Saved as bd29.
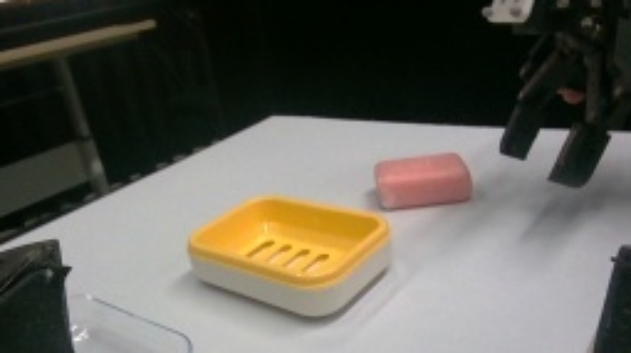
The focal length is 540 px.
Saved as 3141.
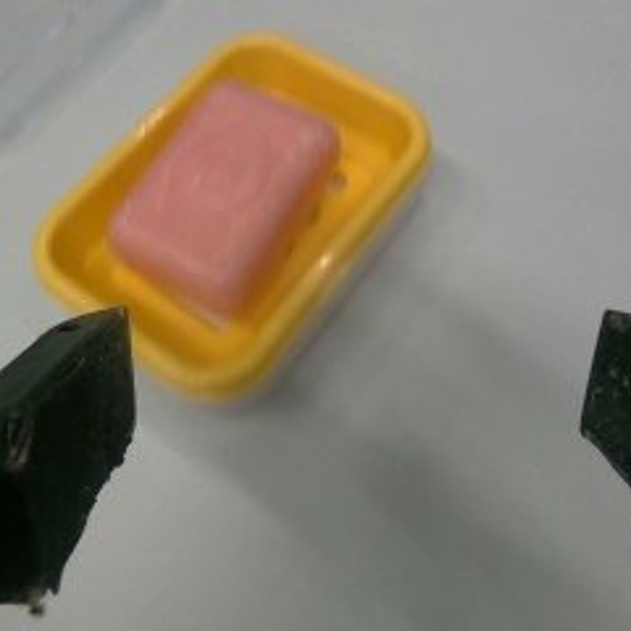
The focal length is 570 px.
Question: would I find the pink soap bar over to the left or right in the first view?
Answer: right

